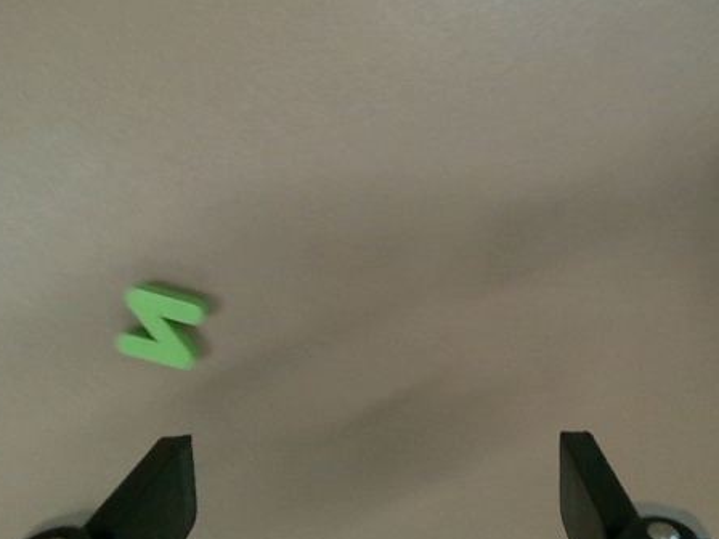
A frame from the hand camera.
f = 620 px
Q1. Which way should the gripper drift, left or right, to steer clear of the green zigzag letter?
A1. Right.

Q2. To push the green zigzag letter off the nearer of the photo's left and right edges, which side of it do I poke, right or left?
A2. Right.

